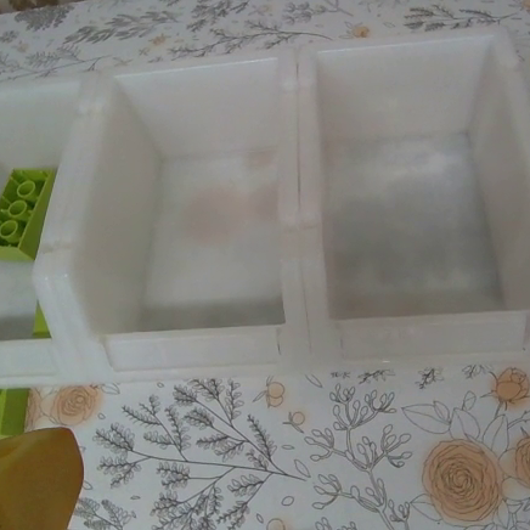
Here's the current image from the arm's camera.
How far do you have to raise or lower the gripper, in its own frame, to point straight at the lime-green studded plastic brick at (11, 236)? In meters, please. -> down by 0.039 meters
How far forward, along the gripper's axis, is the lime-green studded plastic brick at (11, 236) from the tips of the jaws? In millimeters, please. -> roughly 220 millimeters
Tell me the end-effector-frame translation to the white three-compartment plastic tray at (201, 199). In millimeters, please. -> left by 75 millimeters, down by 24 millimeters, forward by 250 millimeters
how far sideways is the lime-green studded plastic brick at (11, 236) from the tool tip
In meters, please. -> left by 0.196 meters
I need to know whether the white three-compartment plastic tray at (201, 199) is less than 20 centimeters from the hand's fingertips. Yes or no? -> no
